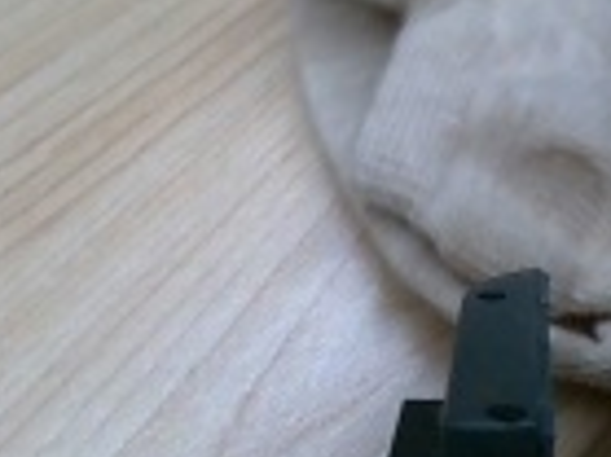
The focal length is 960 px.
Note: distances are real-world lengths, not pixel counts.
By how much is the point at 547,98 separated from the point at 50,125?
0.079 m

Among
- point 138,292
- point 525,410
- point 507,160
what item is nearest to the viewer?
point 525,410

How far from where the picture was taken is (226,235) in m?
0.143

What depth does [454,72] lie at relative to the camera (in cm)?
12.7

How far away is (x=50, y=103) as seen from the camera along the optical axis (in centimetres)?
16.1

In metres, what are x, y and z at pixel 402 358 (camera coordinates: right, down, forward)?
(0.013, 0.017, 0.124)

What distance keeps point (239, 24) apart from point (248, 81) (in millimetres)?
12

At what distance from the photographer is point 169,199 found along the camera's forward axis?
0.484ft

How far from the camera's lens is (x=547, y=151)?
4.55 inches

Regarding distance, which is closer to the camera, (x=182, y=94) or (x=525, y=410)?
(x=525, y=410)

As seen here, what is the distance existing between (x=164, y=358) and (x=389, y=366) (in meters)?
0.030

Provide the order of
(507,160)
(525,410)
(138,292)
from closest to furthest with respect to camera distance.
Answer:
(525,410) < (507,160) < (138,292)

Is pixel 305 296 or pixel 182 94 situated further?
pixel 182 94

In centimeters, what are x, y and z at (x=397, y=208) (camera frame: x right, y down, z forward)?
(1.2, -0.2, 12.2)

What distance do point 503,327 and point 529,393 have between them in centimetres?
1.3

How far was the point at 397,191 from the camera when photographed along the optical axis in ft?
0.396

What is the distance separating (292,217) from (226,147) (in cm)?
1.7

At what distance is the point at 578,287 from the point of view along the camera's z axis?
11.0 centimetres

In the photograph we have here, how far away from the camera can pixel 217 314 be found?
0.446ft

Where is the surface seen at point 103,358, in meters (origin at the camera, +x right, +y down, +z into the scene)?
(-0.026, 0.018, 0.135)

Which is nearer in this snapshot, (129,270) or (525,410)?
(525,410)

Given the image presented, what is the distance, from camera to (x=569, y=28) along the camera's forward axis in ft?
0.427

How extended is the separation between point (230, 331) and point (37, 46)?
0.063 m
